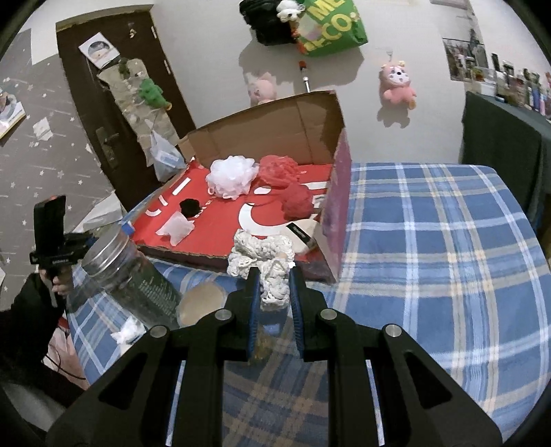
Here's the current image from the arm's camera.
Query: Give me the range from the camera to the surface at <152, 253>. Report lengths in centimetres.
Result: Around 31.4 centimetres.
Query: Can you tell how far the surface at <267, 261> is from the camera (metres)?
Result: I'd say 0.139 metres.
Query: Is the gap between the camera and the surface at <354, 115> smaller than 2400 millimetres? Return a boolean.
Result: true
